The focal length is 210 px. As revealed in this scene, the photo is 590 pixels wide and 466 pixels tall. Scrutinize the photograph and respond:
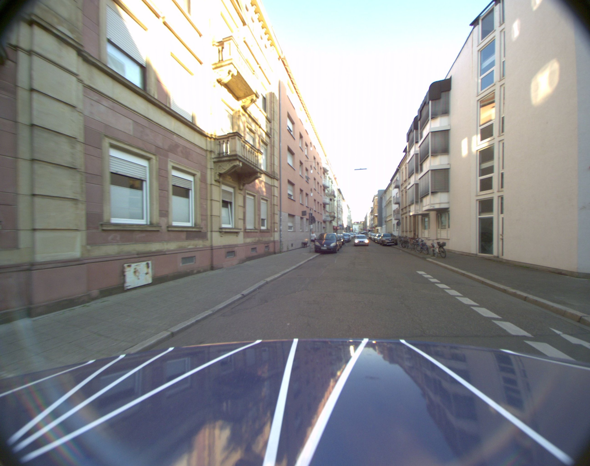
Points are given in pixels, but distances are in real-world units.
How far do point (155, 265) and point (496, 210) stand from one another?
50.9 ft

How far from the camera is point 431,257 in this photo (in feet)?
44.2

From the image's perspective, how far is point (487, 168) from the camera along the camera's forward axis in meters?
11.6

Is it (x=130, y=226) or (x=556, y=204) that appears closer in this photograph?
(x=130, y=226)

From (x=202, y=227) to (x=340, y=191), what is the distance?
181ft

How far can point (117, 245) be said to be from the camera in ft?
16.3

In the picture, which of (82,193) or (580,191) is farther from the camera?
(580,191)

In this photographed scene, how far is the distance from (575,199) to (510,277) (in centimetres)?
296

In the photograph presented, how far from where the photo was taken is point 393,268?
9.97m

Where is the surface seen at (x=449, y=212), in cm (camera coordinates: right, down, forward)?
(1153, -168, 1556)

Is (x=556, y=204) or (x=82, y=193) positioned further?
(x=556, y=204)

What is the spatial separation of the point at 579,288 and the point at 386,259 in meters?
7.57

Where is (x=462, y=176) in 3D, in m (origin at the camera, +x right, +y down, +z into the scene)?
(10.75, -3.76, 13.35)

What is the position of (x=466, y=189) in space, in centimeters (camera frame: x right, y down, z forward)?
(1065, -289, 1298)

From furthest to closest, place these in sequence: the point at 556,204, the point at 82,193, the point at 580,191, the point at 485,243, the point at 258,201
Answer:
the point at 485,243
the point at 258,201
the point at 556,204
the point at 580,191
the point at 82,193

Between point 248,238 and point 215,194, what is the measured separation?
11.0 feet

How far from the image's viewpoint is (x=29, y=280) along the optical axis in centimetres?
352

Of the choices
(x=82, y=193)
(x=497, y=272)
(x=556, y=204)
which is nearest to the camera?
(x=82, y=193)

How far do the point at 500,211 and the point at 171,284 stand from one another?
1536 cm

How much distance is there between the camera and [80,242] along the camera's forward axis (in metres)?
4.31

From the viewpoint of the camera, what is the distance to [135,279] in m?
5.20

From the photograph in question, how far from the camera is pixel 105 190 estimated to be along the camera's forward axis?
4.74 metres

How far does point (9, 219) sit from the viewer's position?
135 inches
